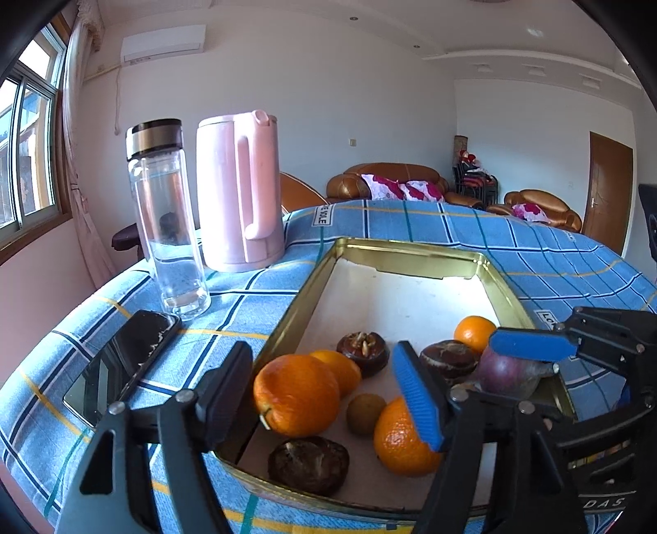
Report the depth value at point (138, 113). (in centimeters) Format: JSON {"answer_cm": 137.1}
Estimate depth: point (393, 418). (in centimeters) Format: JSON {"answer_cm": 10.4}
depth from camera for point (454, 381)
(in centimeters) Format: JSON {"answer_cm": 14.5}
